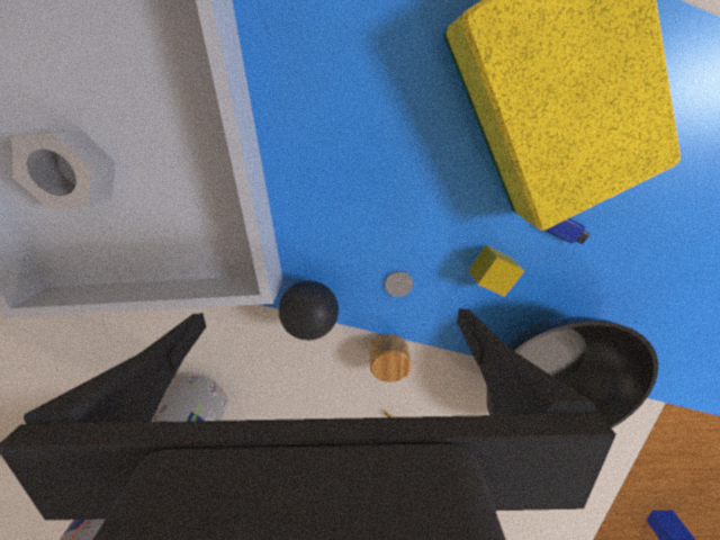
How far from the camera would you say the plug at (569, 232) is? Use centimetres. 21.5 centimetres.
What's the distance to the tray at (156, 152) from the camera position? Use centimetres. 19.5 centimetres.
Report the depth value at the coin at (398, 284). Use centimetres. 23.5 centimetres.
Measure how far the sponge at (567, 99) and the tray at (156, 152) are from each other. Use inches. 8.6 inches.
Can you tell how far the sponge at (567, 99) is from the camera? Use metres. 0.154 metres.
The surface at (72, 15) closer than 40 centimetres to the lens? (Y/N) Y.
